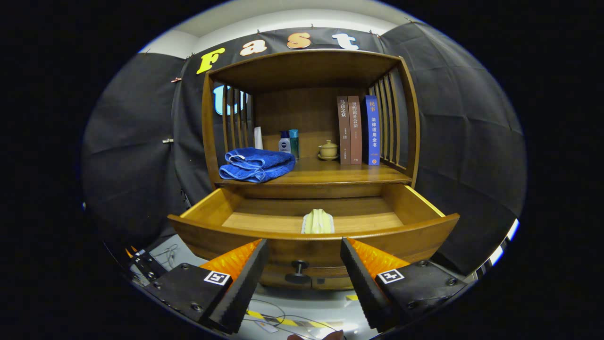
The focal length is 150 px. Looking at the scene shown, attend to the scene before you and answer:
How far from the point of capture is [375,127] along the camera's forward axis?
444 millimetres

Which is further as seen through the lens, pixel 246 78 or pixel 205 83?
pixel 246 78

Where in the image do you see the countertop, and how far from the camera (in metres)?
[330,175], 0.406 metres

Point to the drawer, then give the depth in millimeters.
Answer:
[311,243], 176 millimeters

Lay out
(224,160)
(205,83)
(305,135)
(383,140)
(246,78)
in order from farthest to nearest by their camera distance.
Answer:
(224,160) → (305,135) → (383,140) → (246,78) → (205,83)

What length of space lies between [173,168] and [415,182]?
1552 mm

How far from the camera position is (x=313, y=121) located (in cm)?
63.6

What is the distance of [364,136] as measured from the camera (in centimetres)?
48.7

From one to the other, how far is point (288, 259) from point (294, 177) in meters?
0.256

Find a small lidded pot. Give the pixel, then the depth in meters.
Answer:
(328, 150), 0.574 meters

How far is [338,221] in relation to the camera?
1.242 ft

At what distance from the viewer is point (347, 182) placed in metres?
0.343

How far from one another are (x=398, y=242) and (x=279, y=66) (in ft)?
1.771

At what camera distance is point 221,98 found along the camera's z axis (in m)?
0.880

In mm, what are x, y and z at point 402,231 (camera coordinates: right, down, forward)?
(127, 83, 162)

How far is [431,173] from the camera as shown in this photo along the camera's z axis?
27.56 inches

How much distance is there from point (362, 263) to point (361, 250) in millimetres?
24

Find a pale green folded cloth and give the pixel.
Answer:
(318, 222)

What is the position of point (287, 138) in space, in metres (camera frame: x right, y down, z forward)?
(-0.075, -0.181, 0.618)

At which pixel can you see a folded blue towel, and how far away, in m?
(257, 165), 0.397 m

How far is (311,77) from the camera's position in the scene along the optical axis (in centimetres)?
45.4

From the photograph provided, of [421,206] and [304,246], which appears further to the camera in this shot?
[421,206]
